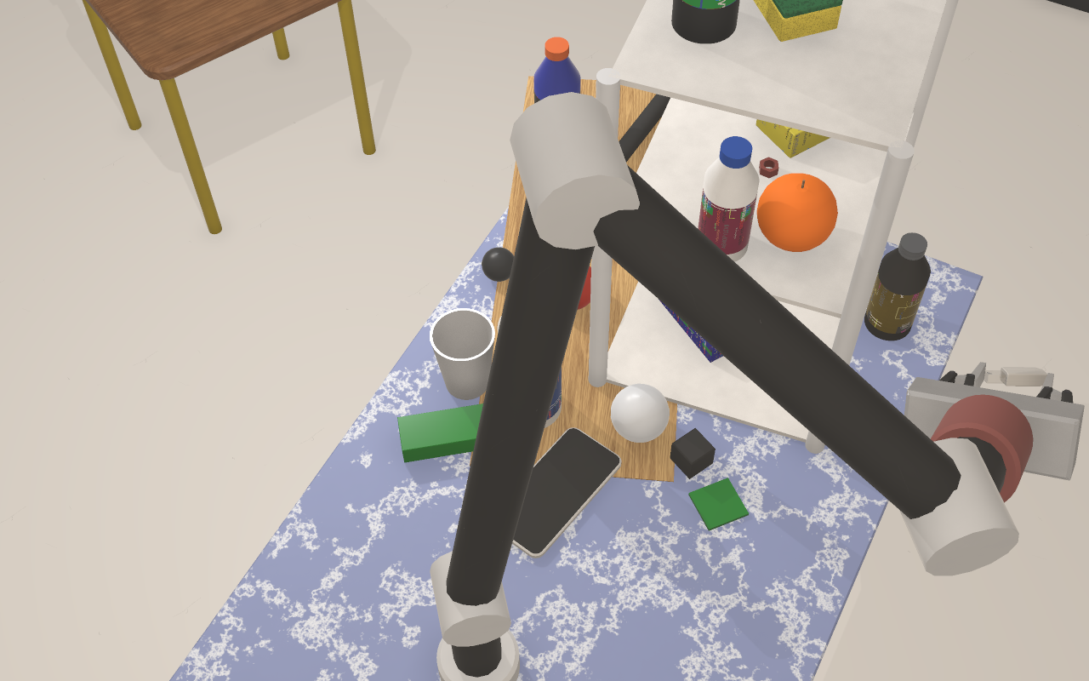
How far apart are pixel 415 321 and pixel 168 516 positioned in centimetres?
60.4

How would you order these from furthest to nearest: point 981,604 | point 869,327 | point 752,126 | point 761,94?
point 981,604 > point 869,327 > point 752,126 > point 761,94

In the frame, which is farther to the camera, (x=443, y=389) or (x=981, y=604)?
(x=981, y=604)

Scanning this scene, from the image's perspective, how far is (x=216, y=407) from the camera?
252.3 centimetres

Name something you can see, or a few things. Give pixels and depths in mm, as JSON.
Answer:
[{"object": "plug", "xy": [1016, 376], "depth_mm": 1111}, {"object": "bottle", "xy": [898, 289], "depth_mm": 1521}]

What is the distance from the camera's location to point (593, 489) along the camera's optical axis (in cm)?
147.4

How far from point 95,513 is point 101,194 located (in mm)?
787

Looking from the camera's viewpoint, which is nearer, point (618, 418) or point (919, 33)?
point (919, 33)

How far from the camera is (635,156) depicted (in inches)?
70.13

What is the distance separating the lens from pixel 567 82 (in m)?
1.669

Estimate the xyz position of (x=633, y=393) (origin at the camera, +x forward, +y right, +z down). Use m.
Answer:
(1.479, 0.099, 0.059)

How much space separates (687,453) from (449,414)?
273 millimetres

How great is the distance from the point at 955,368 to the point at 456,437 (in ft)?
4.552

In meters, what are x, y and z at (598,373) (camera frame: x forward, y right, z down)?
(1.540, 0.063, 0.038)

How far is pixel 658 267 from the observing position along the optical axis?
79.3cm

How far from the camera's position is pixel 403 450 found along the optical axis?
1.485m

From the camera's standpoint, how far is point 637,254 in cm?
79.0

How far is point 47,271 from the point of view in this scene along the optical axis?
272.3 centimetres
